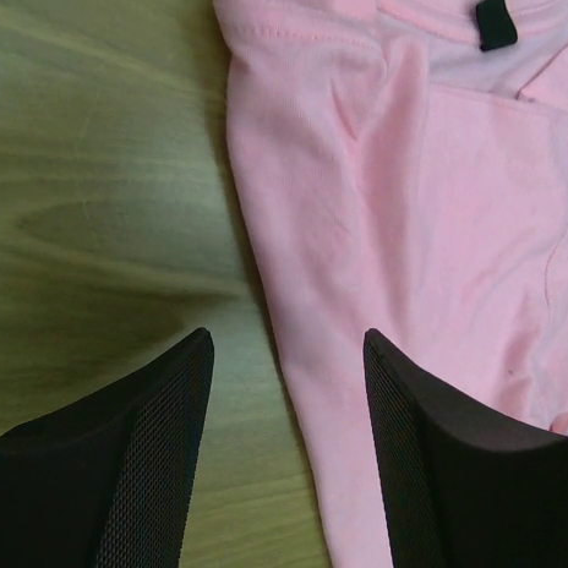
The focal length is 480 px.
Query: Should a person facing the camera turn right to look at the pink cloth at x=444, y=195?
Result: no
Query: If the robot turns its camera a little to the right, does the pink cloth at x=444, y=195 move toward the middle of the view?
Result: yes
